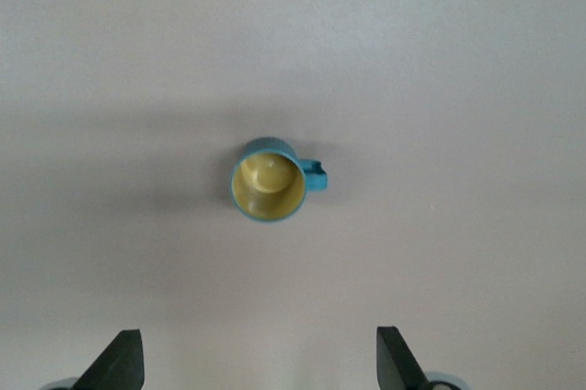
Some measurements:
Q1. 790 mm forward along the gripper axis — would that still leave it short of the cup @ (268,180)?
A1. no

